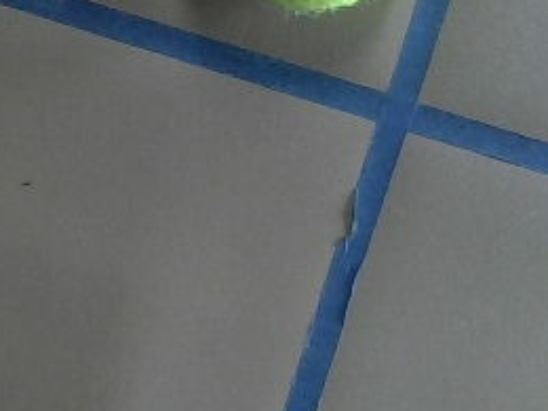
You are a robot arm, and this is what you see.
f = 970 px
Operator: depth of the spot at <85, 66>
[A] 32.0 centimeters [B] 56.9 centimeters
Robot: A
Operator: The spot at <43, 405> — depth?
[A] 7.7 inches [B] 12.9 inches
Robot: B
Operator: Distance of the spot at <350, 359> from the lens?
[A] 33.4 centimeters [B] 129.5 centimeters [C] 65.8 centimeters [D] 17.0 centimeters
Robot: A
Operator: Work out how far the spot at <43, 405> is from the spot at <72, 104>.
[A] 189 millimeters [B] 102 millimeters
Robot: B
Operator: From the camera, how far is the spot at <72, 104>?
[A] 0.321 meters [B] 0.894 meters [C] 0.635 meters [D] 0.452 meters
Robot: A
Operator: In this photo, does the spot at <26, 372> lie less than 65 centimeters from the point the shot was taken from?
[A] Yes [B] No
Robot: A
